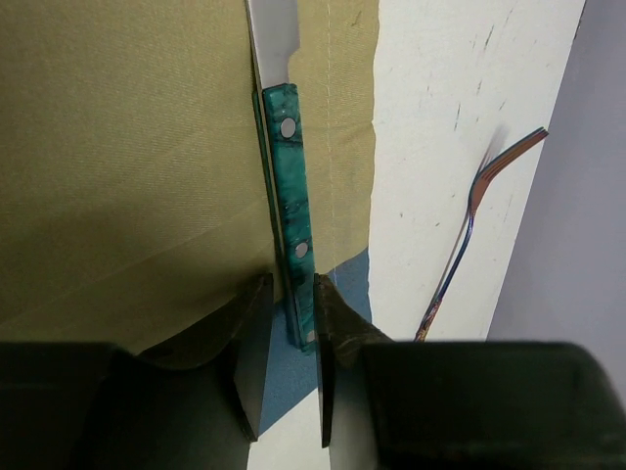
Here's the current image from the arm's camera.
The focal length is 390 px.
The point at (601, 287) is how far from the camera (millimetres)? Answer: 425mm
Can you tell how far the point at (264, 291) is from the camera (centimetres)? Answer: 13.7cm
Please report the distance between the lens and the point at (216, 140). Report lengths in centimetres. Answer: 11.0cm
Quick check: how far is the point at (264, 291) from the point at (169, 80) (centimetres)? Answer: 7.4cm
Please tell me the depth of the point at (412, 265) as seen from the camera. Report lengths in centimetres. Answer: 24.5cm
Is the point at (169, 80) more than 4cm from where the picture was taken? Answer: yes
